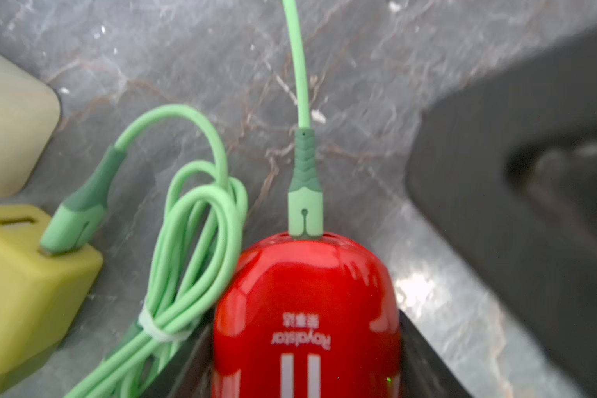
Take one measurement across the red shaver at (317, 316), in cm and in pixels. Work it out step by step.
Actual span ≈ 5.1 cm
Opposite edges: (214, 316), (398, 316)
Apparent span = 398 − 214 = 184 px
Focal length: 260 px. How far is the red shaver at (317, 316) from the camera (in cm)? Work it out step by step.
Depth = focal length × actual span ÷ apparent span = 260 × 5.1 ÷ 184 = 7.2 cm
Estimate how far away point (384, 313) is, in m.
0.07
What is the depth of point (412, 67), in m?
0.10
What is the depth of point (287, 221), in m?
0.10
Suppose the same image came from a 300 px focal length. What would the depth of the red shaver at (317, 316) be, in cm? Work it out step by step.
Depth = focal length × actual span ÷ apparent span = 300 × 5.1 ÷ 184 = 8.3 cm
